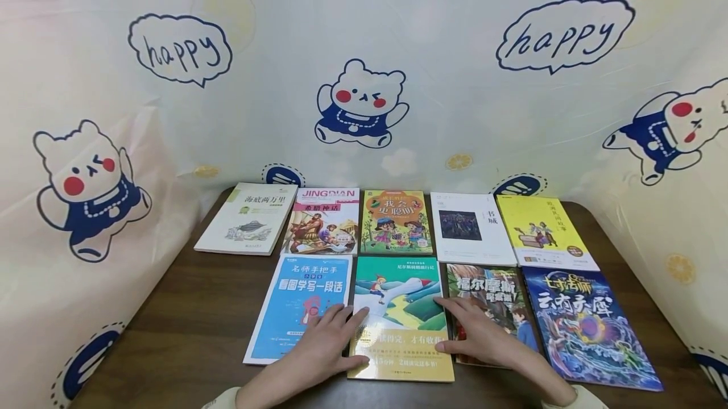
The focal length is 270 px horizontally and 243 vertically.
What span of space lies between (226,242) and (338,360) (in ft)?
1.29

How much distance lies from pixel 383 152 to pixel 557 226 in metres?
0.48

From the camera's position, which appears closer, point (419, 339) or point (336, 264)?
point (419, 339)

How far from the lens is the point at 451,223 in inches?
26.41

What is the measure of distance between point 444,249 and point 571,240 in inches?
11.99

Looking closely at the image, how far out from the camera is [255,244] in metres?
0.60

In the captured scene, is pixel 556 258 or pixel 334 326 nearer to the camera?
pixel 334 326

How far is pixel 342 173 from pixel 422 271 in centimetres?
35.0

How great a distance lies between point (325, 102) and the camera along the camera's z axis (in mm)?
540

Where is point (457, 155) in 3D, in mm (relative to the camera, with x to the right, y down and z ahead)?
(198, -127, 634)

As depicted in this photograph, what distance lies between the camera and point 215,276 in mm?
560

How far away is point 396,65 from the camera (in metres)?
0.48

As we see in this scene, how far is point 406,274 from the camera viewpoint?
55.1cm

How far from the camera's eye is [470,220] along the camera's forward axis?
2.232ft

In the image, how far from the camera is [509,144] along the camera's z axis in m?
0.60

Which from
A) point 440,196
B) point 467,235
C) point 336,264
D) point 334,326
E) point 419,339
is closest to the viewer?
point 334,326

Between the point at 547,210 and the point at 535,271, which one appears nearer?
the point at 535,271

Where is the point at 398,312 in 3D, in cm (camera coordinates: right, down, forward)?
(4.4, 22.1, 48.9)

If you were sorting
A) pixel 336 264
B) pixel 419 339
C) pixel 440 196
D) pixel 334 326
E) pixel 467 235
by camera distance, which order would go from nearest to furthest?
1. pixel 334 326
2. pixel 419 339
3. pixel 336 264
4. pixel 467 235
5. pixel 440 196

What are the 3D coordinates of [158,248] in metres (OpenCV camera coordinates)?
(-0.435, 0.101, 0.540)

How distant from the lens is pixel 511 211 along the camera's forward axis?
0.70 meters

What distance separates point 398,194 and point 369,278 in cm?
28.7

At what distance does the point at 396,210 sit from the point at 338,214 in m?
0.15
